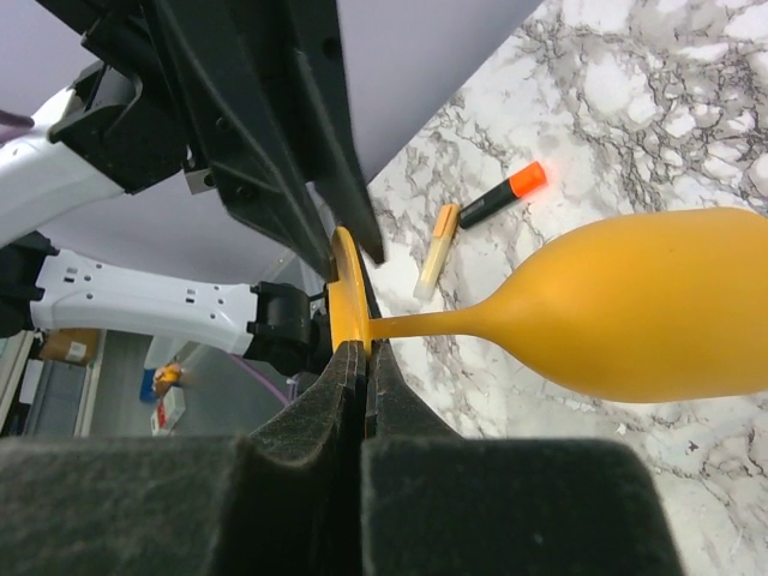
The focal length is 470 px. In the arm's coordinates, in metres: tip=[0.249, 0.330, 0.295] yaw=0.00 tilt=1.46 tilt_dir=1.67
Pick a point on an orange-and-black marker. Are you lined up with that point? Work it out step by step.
Orange-and-black marker: pixel (532, 177)
Where the gripper would land if lowered vertically: (648, 474)
Offset right in the image ≈ -0.024 m
Offset up in the image ≈ 0.288 m
Image right, in the arm's axes = (cos(yaw), sin(yaw)) = (cos(0.00), sin(0.00)) = (1.000, 0.000)
Image up, in the arm's axes = (-sin(yaw), cos(yaw)) = (0.000, 1.000)
Move = offset right · image right + offset up · image up = -0.024 · (1.000, 0.000) + 0.288 · (0.000, 1.000) = (-0.024, 0.288) m
Goal = tip + move = (0.249, 0.330) + (-0.024, 0.288) = (0.225, 0.618) m
Length of the move = √((-0.024)² + 0.288²) = 0.289 m
Lined up (within 0.02 m)? 0.289 ≥ 0.02, so no
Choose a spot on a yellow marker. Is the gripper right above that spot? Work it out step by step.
Yellow marker: pixel (447, 225)
Where the gripper would land if lowered vertically: (648, 474)
Offset right in the image ≈ -0.134 m
Offset up in the image ≈ 0.290 m
Image right, in the arm's axes = (cos(yaw), sin(yaw)) = (cos(0.00), sin(0.00)) = (1.000, 0.000)
Image up, in the arm's axes = (-sin(yaw), cos(yaw)) = (0.000, 1.000)
Move = offset right · image right + offset up · image up = -0.134 · (1.000, 0.000) + 0.290 · (0.000, 1.000) = (-0.134, 0.290) m
Goal = tip + move = (0.249, 0.330) + (-0.134, 0.290) = (0.115, 0.620) m
Length of the move = √((-0.134)² + 0.290²) = 0.319 m
Lined up (within 0.02 m)? 0.319 ≥ 0.02, so no
